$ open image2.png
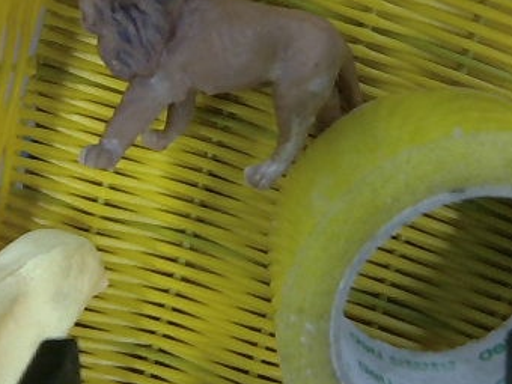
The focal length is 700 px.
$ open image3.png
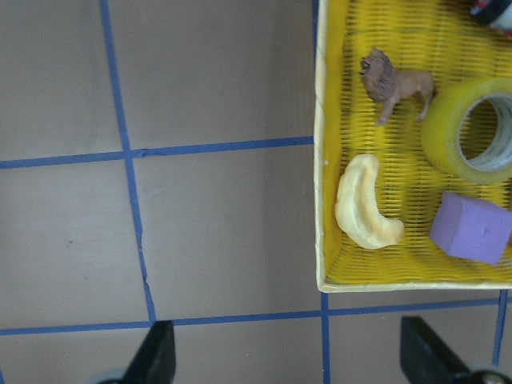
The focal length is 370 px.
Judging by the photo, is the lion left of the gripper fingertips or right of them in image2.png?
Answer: Left
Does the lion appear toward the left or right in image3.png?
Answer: Right
